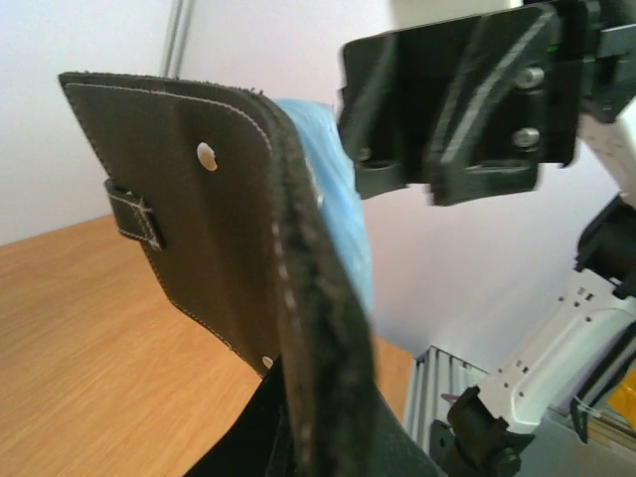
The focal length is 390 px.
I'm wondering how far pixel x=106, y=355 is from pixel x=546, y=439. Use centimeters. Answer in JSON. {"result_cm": 72.8}
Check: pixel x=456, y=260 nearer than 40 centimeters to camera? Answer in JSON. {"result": false}
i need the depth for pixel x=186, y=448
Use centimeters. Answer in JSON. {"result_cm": 44.4}
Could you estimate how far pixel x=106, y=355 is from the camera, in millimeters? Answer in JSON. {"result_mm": 516}
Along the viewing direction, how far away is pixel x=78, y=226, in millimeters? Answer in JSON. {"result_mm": 755}
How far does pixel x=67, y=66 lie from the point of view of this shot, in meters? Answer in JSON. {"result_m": 0.603}
